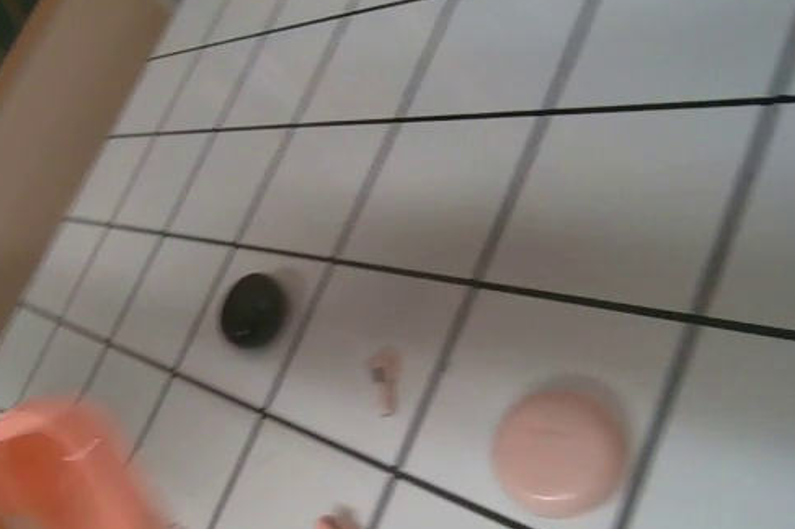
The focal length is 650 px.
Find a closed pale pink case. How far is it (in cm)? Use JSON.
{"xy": [560, 449], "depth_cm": 24.0}
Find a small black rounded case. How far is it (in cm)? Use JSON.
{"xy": [252, 311], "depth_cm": 39.2}
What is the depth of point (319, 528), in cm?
30.4
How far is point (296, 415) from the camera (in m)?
0.359
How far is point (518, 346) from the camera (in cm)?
29.0
